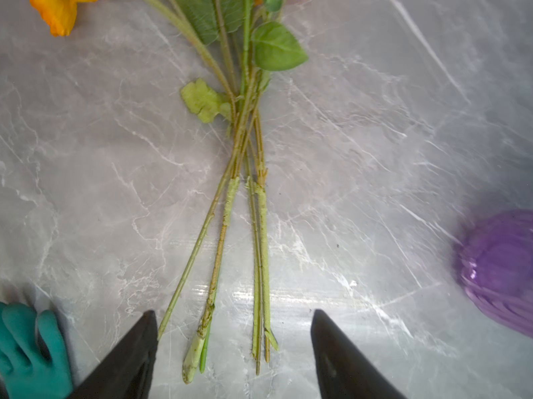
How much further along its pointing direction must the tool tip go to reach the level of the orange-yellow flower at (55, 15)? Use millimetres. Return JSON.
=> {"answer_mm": 180}
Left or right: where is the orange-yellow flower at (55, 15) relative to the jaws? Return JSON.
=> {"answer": "left"}
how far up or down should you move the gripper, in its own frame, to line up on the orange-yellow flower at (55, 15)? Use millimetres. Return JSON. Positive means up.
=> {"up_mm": 132}
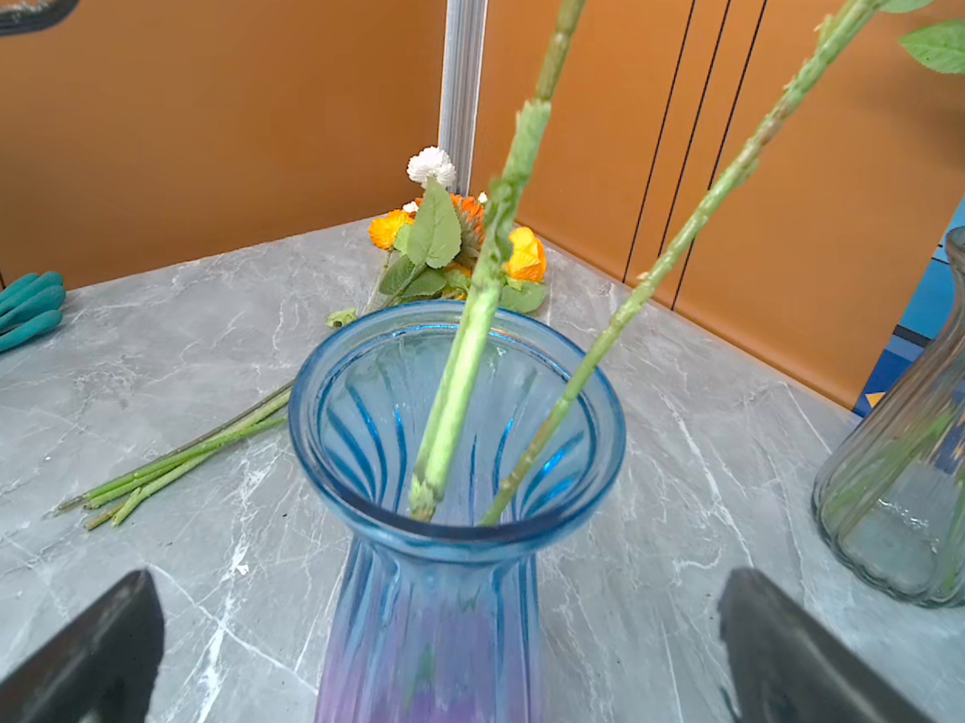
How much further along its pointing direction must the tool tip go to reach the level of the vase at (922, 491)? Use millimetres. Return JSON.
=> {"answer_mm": 205}
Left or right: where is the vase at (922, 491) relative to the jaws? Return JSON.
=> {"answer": "right"}
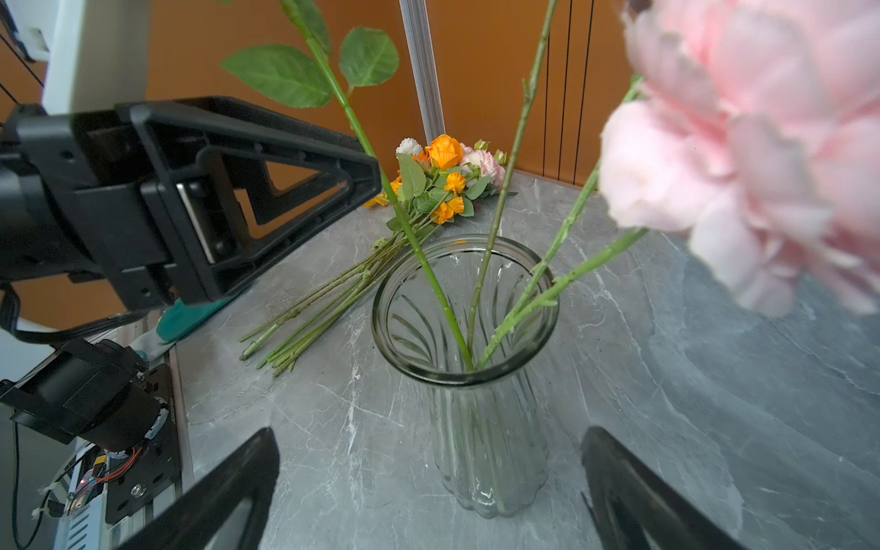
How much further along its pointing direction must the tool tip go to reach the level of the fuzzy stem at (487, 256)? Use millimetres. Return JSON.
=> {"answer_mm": 116}
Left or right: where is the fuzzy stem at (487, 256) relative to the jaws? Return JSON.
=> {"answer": "right"}
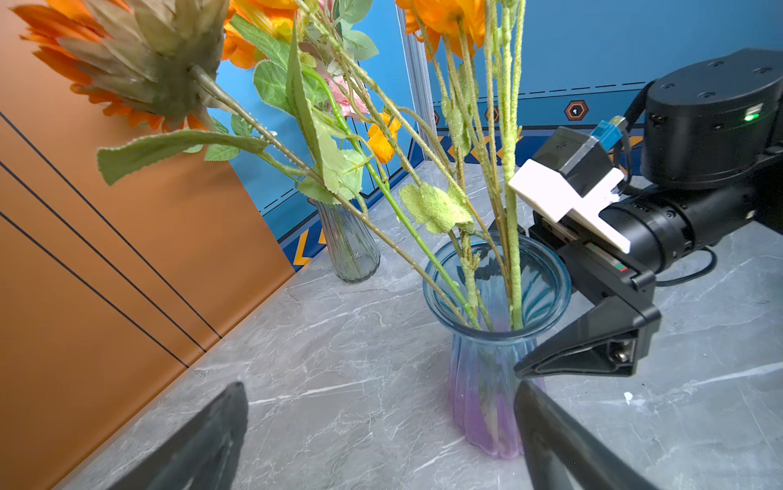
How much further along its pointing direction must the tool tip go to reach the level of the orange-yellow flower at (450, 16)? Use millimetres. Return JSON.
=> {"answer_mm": 170}
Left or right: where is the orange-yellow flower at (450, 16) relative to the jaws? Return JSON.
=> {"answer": "right"}
